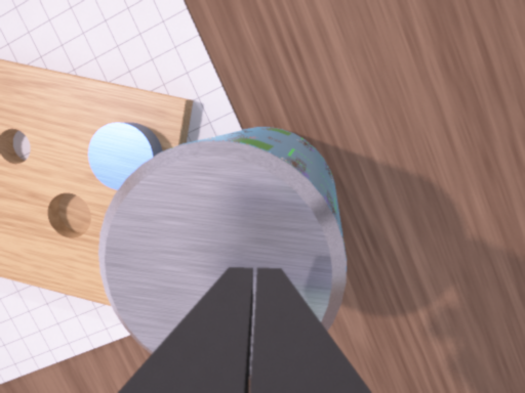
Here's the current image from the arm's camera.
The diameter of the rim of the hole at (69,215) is 1.0 inches.
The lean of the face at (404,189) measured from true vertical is 90 degrees.
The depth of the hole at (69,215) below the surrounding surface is 0.4 inches.
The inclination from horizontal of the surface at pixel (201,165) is 0 degrees.
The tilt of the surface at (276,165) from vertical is 44 degrees.
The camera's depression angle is 76 degrees.
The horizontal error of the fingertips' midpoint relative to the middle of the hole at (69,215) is 4.8 inches.
